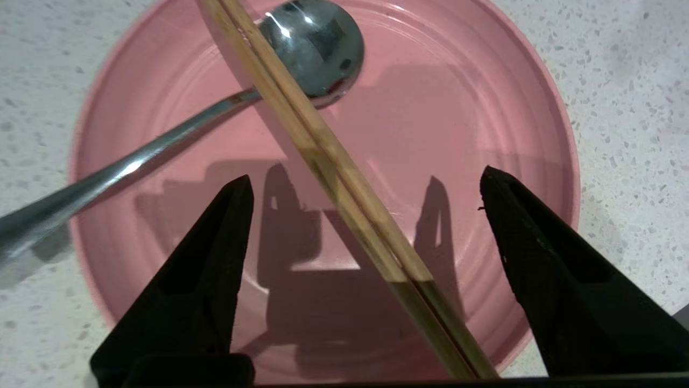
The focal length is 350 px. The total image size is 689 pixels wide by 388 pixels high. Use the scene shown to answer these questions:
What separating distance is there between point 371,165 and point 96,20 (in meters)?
0.169

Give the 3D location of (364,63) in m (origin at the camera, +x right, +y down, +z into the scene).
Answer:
(0.011, -0.065, 0.168)

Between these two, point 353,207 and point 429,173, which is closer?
point 353,207

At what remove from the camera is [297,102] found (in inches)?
4.90

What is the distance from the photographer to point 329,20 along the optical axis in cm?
15.4

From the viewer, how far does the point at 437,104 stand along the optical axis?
6.51 inches

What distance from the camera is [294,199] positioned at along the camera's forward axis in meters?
0.161

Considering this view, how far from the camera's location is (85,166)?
135mm

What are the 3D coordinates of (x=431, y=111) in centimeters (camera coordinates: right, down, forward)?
(4.2, -4.1, 16.5)

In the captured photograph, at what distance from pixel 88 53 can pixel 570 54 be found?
0.817 feet

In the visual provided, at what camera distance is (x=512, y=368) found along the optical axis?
15.2 centimetres

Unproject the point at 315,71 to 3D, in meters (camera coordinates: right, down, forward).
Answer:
(-0.012, -0.055, 0.153)

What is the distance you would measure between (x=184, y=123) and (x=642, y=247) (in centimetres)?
21.3

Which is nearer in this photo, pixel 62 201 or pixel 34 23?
pixel 62 201

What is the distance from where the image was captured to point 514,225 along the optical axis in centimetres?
9.5

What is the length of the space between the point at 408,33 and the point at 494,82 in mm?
47

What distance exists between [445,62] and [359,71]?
41 millimetres

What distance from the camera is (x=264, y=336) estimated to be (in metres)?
0.149

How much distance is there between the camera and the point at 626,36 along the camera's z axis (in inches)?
7.02

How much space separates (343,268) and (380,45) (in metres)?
0.107
